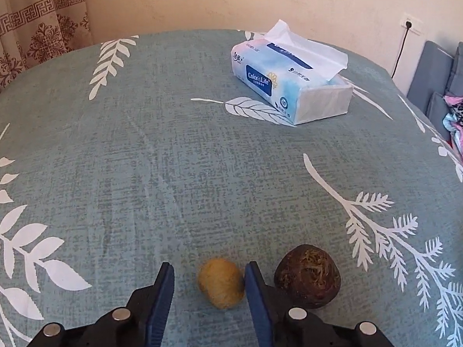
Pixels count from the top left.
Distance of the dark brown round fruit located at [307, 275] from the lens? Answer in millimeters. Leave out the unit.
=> 119
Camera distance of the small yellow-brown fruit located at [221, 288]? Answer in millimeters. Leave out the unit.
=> 120
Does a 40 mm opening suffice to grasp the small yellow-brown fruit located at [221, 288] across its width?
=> Yes.
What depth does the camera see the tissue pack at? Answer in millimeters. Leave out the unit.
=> 190
